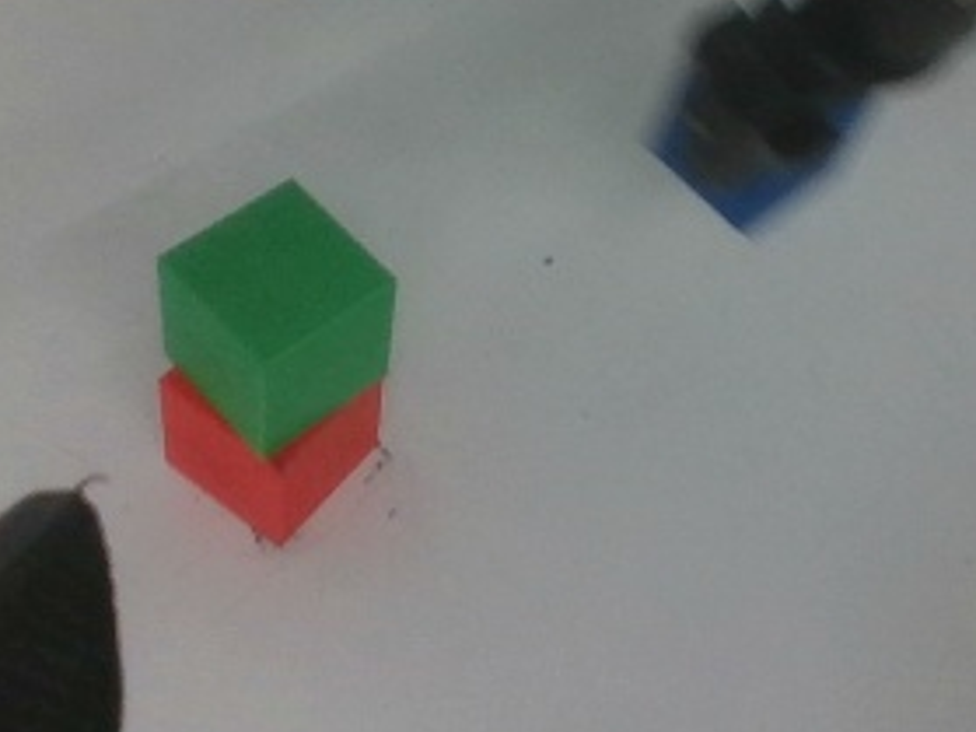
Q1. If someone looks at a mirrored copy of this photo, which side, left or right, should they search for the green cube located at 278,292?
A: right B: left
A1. A: right

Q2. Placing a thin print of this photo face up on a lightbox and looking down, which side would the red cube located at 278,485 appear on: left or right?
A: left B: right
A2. A: left

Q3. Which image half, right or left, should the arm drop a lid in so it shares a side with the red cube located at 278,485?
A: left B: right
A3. A: left

